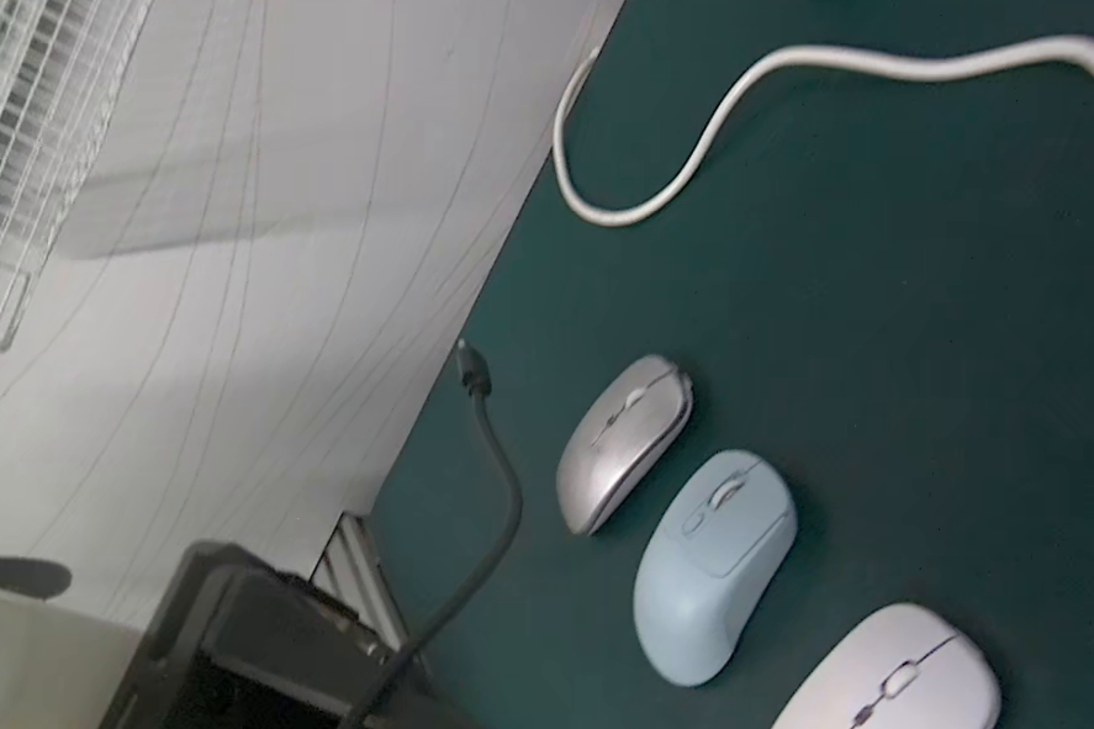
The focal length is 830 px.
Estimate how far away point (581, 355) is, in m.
0.573
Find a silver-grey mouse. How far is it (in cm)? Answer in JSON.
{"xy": [638, 416], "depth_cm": 47.2}
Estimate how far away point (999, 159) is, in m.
0.373
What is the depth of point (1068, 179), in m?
0.345
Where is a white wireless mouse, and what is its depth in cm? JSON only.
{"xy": [892, 709], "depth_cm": 30.9}
